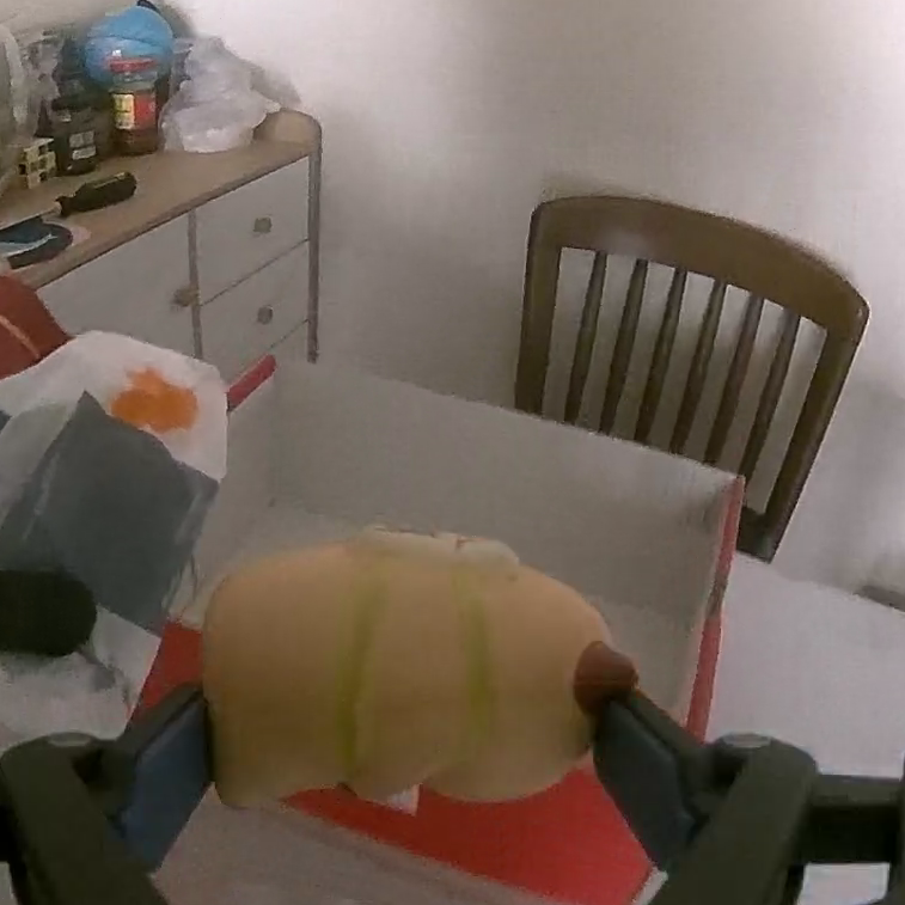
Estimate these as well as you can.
**Question:** How wide is the tan toy at (380, 665) where the fingers would close on it?
**Answer:** 1.5 inches

**Question:** Camera-to-tan toy at (380, 665) range?
**Answer:** 4.8 inches

